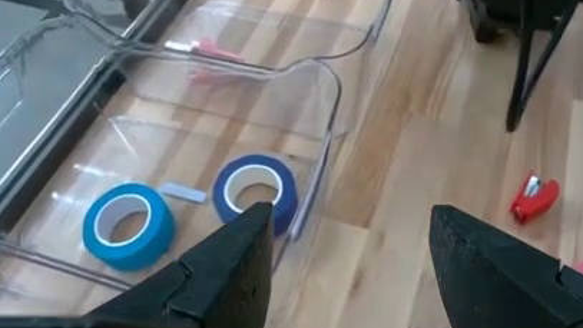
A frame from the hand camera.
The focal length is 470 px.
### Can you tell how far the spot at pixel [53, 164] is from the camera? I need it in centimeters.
Roughly 41.4 centimeters from the viewpoint.

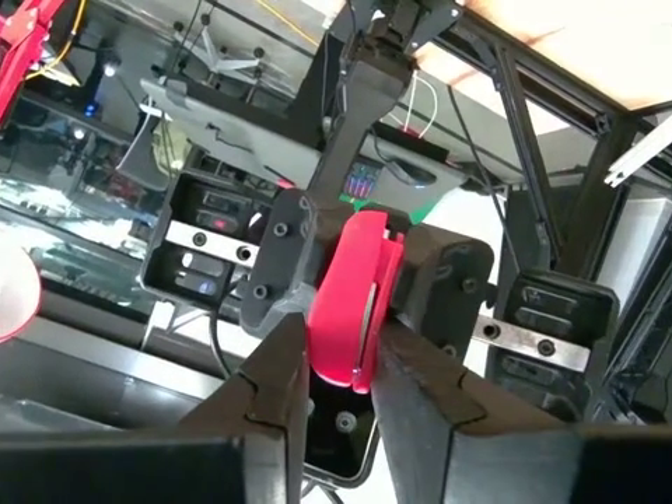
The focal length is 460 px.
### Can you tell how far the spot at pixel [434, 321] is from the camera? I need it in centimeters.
Roughly 16.0 centimeters from the viewpoint.

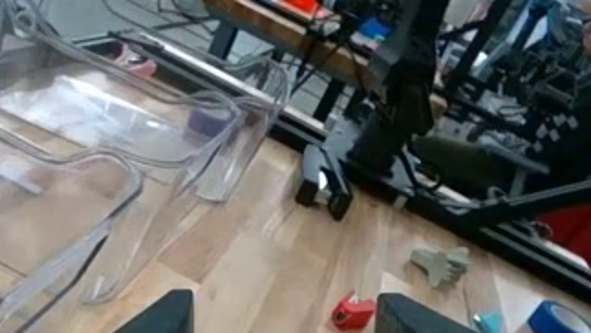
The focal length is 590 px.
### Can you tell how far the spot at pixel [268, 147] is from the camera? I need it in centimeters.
Roughly 73.8 centimeters from the viewpoint.

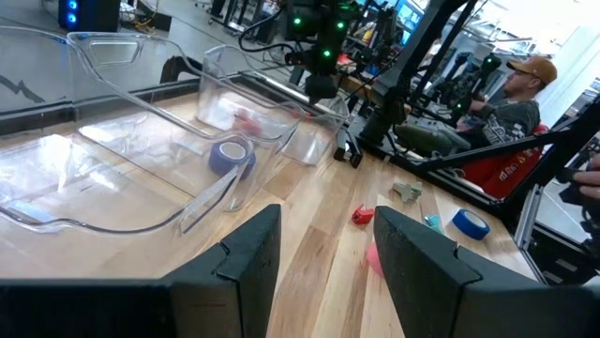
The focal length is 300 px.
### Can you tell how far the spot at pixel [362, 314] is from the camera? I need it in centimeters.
Roughly 30.8 centimeters from the viewpoint.

